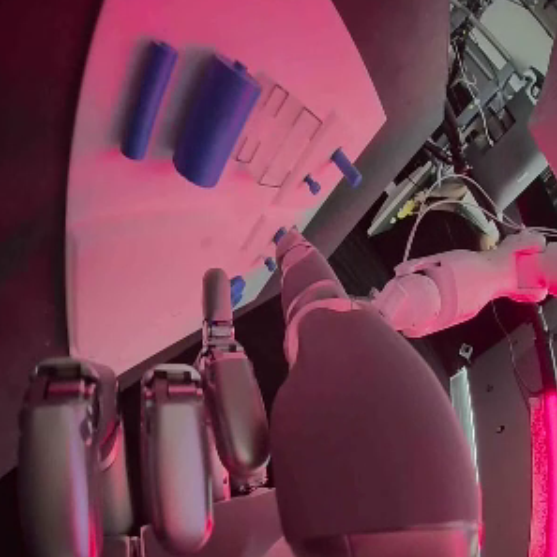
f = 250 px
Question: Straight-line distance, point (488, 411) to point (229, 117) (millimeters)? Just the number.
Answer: 3079

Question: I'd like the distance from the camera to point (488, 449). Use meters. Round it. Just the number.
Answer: 1.63

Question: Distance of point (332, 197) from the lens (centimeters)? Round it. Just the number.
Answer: 46

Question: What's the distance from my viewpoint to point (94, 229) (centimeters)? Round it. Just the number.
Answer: 14

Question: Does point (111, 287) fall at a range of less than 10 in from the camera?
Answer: Yes.

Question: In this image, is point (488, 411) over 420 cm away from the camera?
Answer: No.

